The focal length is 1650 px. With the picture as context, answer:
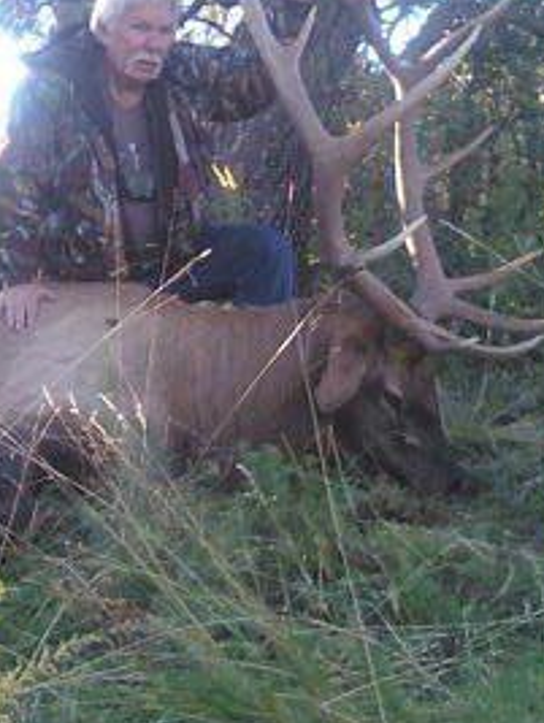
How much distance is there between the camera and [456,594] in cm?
402

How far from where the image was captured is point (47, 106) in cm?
577

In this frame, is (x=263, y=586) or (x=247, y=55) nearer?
(x=263, y=586)

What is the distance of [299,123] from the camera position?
5.45m

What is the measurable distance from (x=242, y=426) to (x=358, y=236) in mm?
1331

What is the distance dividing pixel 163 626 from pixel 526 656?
0.77 meters

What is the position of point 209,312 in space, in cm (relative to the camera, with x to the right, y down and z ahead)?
(-22, -17, 573)

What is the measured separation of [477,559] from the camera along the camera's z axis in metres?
4.10

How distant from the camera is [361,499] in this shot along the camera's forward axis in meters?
4.85

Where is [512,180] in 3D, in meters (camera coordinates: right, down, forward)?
(0.93, -0.70, 6.44)

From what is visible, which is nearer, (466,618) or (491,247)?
(466,618)

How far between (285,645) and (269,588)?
0.93 meters

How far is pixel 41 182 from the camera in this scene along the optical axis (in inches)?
227

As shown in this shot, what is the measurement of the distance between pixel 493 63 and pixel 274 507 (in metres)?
2.83

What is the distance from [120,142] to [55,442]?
4.42 ft

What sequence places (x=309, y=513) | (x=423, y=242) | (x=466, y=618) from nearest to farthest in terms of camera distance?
1. (x=466, y=618)
2. (x=309, y=513)
3. (x=423, y=242)

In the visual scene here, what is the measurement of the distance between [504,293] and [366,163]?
96 cm

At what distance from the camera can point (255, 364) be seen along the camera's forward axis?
5.60 meters

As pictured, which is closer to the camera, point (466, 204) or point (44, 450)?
point (44, 450)

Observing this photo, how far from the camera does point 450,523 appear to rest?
4747mm

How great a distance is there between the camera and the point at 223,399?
5538 millimetres

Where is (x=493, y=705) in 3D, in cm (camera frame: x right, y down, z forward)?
(41, 64, 318)

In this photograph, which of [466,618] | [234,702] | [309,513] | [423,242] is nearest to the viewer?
[234,702]
